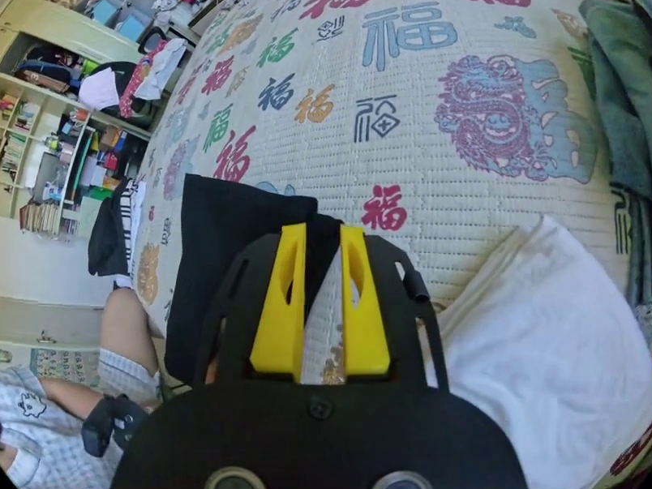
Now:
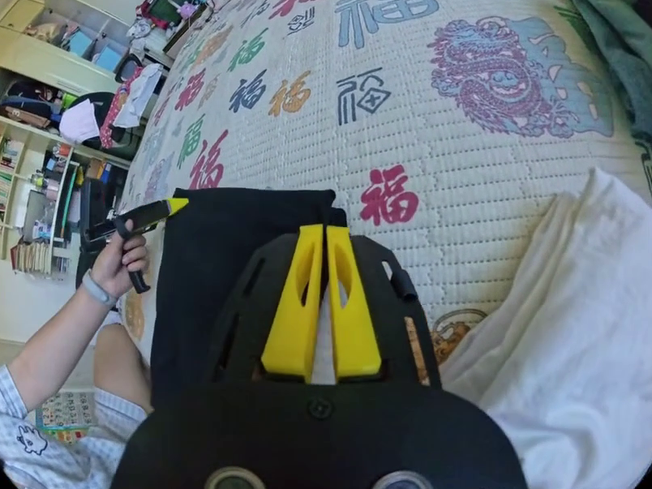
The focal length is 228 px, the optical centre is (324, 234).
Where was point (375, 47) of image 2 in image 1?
[393, 73]
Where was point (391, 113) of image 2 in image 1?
[397, 139]
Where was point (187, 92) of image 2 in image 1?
[215, 77]
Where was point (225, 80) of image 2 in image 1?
[254, 75]
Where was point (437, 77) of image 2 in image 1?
[441, 112]
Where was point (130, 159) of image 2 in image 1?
[148, 129]
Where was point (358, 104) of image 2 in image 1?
[372, 126]
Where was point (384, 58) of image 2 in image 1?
[400, 86]
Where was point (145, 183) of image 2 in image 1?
[168, 159]
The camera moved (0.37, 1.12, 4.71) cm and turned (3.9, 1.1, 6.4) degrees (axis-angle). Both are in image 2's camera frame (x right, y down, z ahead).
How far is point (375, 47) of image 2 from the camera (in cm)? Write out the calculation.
Same point in image 1: (393, 73)
Lens distortion: too large to triangulate
Estimated depth ≈ 17.4 cm
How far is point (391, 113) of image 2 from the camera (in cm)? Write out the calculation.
Same point in image 1: (397, 139)
Lens distortion: too large to triangulate
Estimated depth ≈ 15.6 cm
